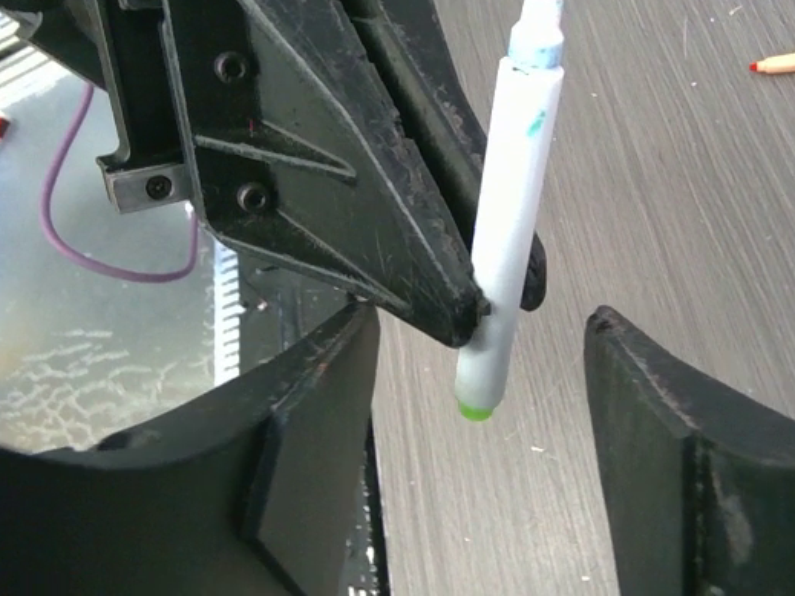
Prompt: How far does the camera sit from the white pen seen at (527, 91)?
(a) 0.035 m (b) 0.022 m (c) 0.090 m (d) 0.056 m
Response: c

Prompt: how far left-right is the white pen seen at (527, 91) relative to the hand
Response: 0.008 m right

